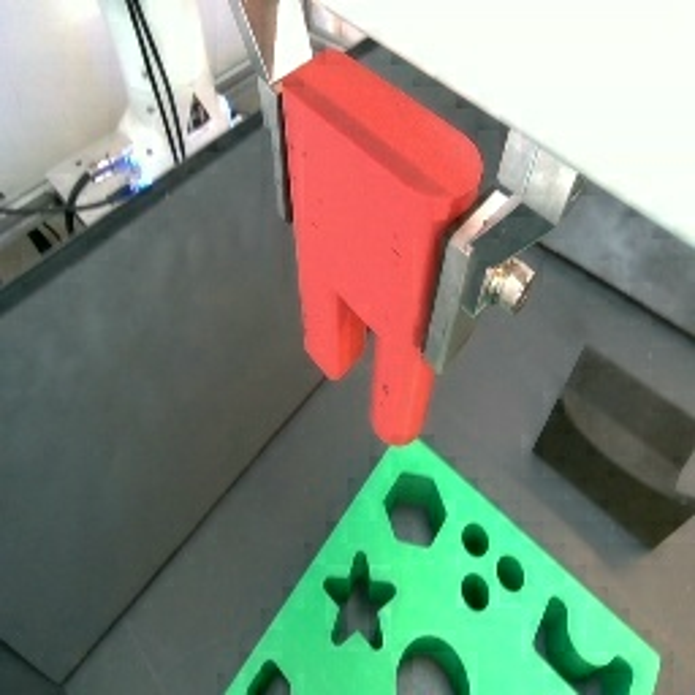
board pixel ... (530, 642)
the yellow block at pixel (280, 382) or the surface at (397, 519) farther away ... yellow block not found
